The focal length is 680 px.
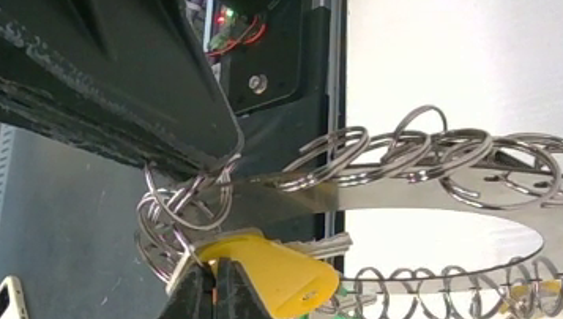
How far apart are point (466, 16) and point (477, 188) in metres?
0.262

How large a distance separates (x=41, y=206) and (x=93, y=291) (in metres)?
0.153

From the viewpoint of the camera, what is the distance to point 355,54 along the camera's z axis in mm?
444

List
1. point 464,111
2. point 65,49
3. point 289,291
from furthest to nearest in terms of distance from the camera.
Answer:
point 464,111 → point 289,291 → point 65,49

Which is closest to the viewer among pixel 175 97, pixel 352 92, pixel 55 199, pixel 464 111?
pixel 175 97

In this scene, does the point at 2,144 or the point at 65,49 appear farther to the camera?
the point at 2,144

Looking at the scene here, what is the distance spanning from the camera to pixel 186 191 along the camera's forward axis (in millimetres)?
151

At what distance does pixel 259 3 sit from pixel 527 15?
0.637 ft

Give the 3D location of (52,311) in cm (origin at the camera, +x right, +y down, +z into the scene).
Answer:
(-21.5, 14.2, 61.4)

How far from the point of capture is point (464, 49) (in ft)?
1.273

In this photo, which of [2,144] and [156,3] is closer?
[156,3]

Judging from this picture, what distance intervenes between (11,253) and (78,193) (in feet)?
0.440

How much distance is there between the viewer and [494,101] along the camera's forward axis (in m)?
0.366

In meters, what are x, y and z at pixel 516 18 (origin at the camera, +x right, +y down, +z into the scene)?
(0.121, -0.073, 0.372)

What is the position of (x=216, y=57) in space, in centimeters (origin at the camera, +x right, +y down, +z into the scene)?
(-5.2, -7.9, 53.2)

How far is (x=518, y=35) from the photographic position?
0.369 meters

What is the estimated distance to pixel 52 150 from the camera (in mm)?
703

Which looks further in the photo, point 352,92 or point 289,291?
point 352,92

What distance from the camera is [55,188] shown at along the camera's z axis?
2.205 feet

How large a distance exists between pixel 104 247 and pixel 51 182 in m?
0.140

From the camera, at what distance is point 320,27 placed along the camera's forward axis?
0.468m

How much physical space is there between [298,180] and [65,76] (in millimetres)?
58

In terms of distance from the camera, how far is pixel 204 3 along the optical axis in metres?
0.531
